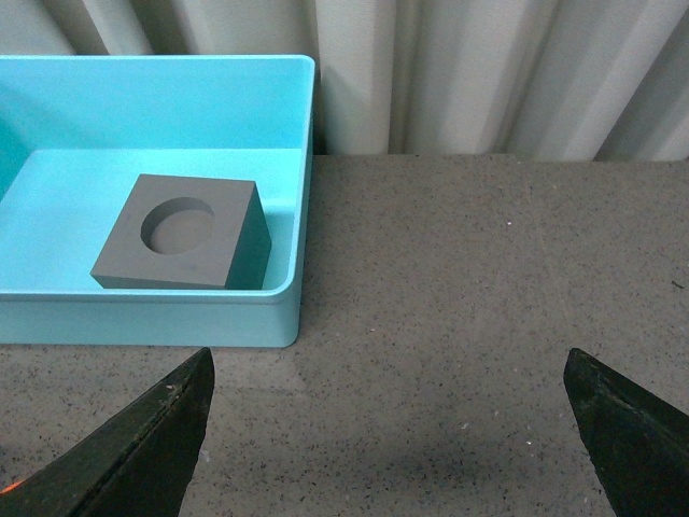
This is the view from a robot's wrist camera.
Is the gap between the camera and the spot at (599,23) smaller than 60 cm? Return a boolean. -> True
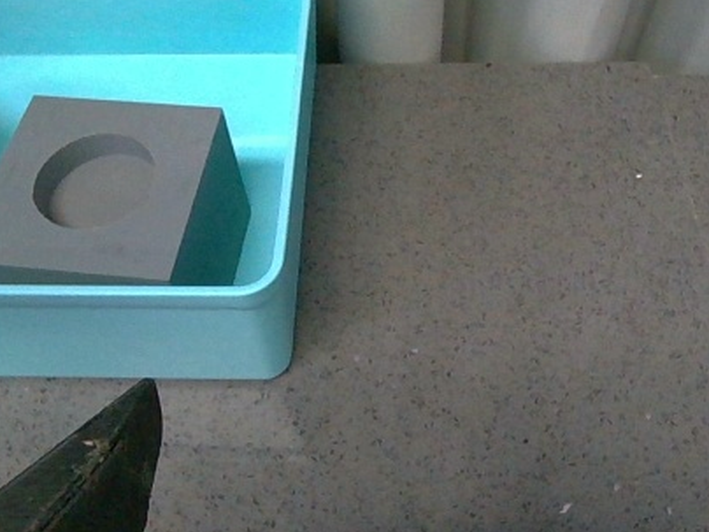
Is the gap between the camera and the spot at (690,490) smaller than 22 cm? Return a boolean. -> False
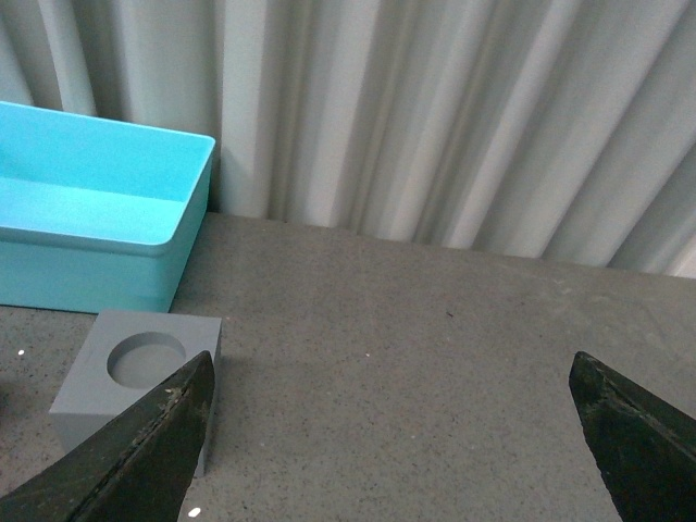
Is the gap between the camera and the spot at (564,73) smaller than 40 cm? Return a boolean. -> False
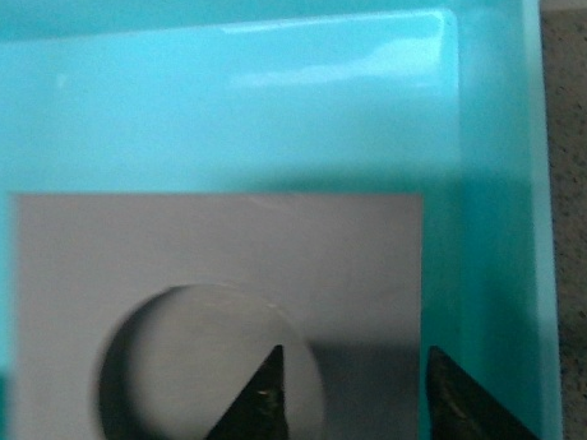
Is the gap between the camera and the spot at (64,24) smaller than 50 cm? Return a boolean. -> True
